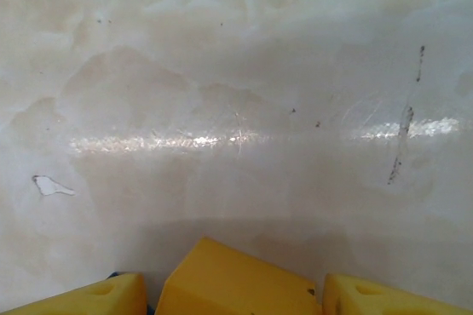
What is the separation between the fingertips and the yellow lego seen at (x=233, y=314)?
14 mm

